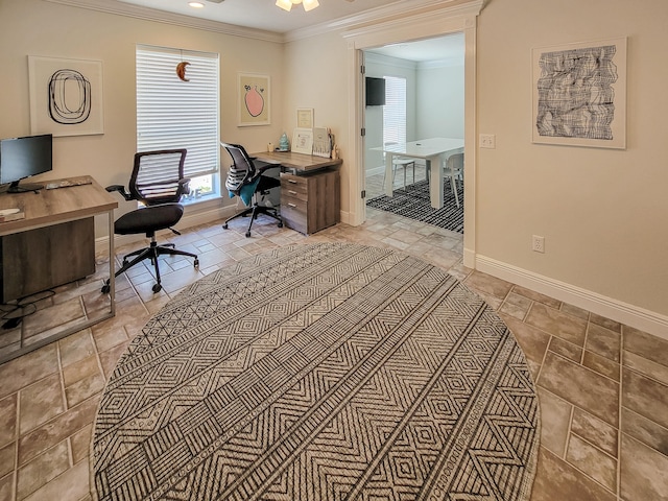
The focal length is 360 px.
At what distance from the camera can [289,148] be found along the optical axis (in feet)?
17.0

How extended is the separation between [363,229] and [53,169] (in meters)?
3.25

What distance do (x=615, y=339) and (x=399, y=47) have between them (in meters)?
5.77

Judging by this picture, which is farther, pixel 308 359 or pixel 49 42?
pixel 49 42

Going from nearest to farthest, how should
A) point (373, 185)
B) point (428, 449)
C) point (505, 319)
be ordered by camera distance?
point (428, 449), point (505, 319), point (373, 185)

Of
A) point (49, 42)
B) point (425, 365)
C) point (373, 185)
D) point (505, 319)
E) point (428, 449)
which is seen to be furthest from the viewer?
point (373, 185)

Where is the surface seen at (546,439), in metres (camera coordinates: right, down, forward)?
(0.95, 0.85, 1.62)

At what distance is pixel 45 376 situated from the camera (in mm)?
2035

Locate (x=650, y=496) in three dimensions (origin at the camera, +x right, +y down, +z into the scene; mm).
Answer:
(1199, 930, 1374)

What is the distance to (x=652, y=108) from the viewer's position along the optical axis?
223cm

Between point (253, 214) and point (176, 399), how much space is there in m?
3.01

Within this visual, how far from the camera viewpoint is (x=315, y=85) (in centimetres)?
470

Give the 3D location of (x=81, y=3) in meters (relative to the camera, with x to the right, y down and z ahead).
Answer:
(-2.30, -2.25, 3.32)

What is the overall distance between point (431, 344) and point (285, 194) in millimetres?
2877

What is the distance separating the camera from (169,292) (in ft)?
9.87

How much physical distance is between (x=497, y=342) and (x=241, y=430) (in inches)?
63.6

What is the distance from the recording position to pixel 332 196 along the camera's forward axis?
461cm

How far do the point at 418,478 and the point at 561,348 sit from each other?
1383 mm

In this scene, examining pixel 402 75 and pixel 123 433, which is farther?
pixel 402 75

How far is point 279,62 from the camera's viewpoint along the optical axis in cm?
505

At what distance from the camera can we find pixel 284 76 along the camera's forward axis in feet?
16.8

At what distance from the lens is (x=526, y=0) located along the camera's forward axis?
268 cm

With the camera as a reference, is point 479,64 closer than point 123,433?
No
